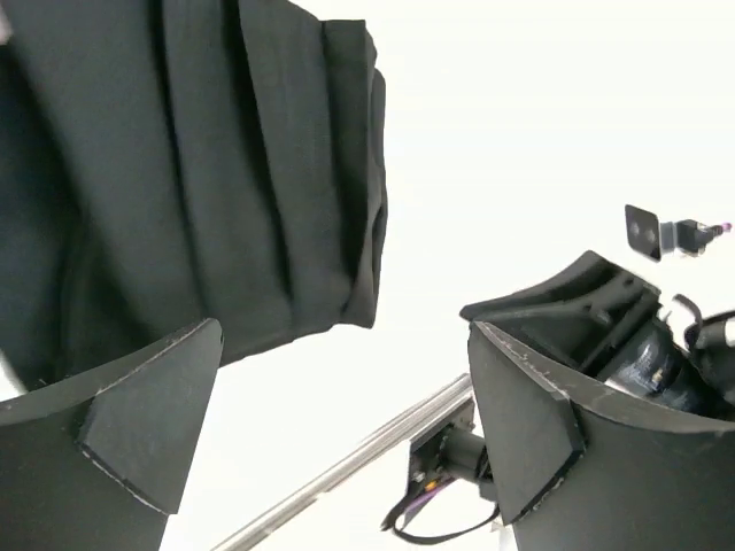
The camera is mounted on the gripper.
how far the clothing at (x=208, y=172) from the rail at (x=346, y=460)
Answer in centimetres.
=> 30.3 centimetres.
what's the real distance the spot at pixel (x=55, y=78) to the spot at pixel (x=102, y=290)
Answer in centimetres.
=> 10.1 centimetres.
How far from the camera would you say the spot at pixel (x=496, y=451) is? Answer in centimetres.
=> 12.0 centimetres.
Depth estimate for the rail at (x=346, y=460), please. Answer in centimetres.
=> 43.6 centimetres.
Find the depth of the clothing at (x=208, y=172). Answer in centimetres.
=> 26.9 centimetres.
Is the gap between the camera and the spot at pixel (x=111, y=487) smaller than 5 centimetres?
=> No.
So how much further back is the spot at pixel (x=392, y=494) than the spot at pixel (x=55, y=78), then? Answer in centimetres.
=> 32.3 centimetres.
